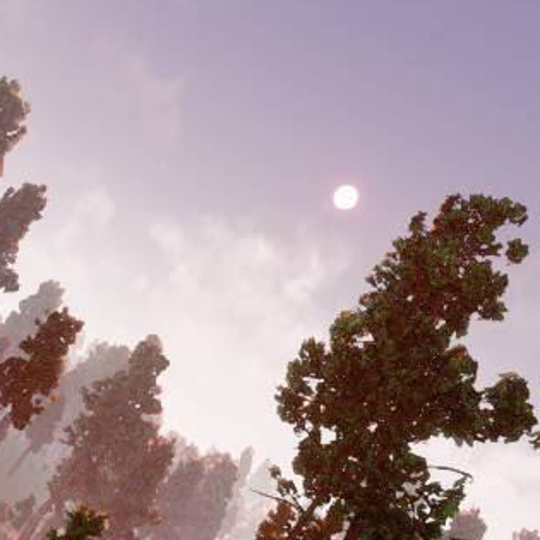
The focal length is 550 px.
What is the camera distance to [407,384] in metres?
37.9

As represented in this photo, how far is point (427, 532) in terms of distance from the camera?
3032 cm

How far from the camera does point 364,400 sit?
3733 cm

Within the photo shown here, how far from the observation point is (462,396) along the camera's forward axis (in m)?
33.1

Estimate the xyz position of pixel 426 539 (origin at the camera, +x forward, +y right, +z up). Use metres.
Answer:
(30.24, 8.49, -15.09)

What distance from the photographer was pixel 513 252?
43.2 m

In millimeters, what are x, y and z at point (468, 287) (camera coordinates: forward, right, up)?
(40214, 12886, -1722)

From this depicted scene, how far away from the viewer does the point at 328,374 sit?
37.8 metres

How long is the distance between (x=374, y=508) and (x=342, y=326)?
10966 millimetres

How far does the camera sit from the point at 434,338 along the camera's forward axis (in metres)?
38.1

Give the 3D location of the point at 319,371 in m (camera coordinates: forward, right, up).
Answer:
(39.72, 3.33, -7.56)

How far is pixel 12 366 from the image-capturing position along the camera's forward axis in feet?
181

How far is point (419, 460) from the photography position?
33.5 metres
